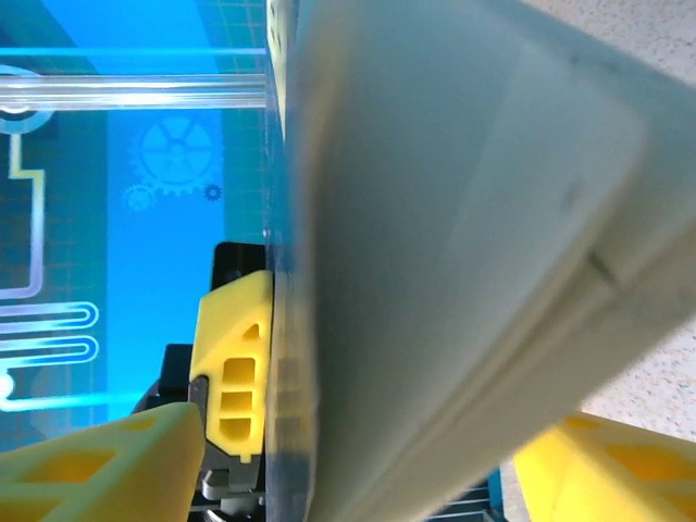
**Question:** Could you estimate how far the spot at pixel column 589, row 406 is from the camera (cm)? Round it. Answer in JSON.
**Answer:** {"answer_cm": 42}

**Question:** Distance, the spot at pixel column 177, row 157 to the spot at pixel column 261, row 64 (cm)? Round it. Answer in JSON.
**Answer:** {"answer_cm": 21}

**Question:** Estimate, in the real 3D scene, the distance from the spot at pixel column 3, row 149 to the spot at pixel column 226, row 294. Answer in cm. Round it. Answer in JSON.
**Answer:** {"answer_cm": 77}

